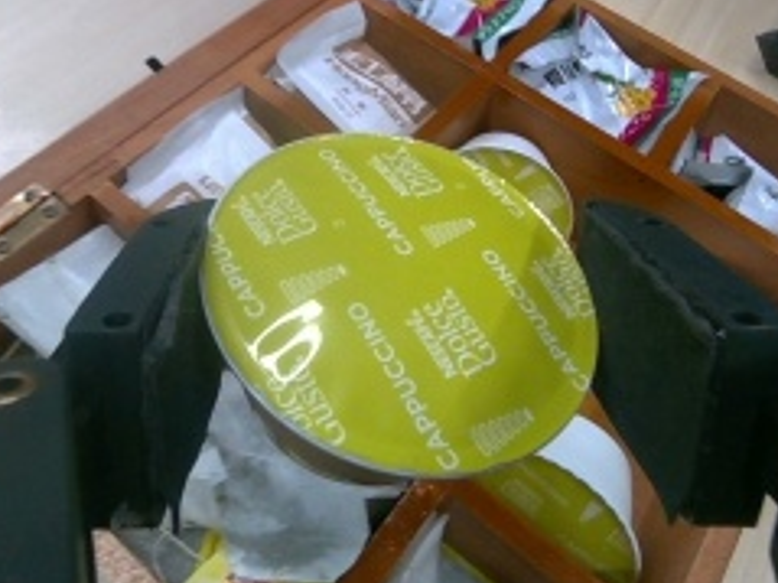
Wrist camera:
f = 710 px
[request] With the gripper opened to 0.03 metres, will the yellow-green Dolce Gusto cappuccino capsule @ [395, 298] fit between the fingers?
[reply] No.
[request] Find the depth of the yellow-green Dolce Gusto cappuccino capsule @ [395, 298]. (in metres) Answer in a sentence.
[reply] The yellow-green Dolce Gusto cappuccino capsule @ [395, 298] has a depth from the camera of 0.09 metres.
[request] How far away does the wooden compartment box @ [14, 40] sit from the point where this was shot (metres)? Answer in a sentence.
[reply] From where the picture was taken, the wooden compartment box @ [14, 40] is about 0.30 metres away.
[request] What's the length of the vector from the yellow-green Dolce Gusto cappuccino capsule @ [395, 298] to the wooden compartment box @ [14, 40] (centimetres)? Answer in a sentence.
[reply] The distance from the yellow-green Dolce Gusto cappuccino capsule @ [395, 298] to the wooden compartment box @ [14, 40] is 27 centimetres.
